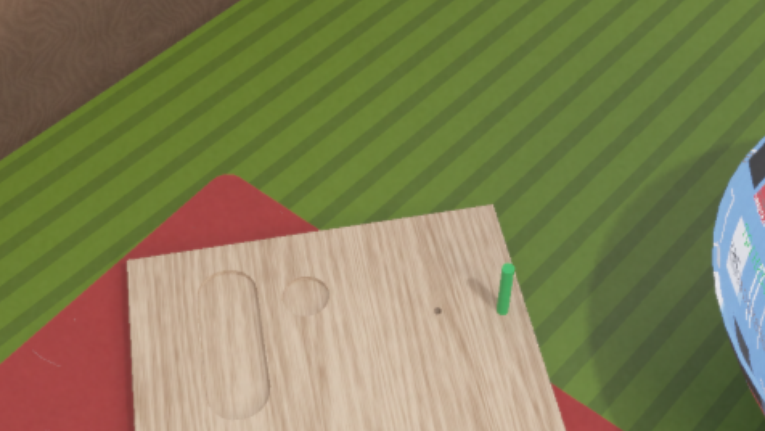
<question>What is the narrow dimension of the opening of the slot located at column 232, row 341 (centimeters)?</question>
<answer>3.3 cm</answer>
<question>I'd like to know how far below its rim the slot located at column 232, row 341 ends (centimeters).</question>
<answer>0.4 cm</answer>
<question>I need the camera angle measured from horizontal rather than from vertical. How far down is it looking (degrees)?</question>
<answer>53°</answer>
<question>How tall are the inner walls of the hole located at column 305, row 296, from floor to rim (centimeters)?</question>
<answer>0.4 cm</answer>
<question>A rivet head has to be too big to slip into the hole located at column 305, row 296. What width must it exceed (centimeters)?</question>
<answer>2.6 cm</answer>
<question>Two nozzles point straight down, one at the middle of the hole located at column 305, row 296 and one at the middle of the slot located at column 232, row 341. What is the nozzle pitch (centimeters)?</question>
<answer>4.7 cm</answer>
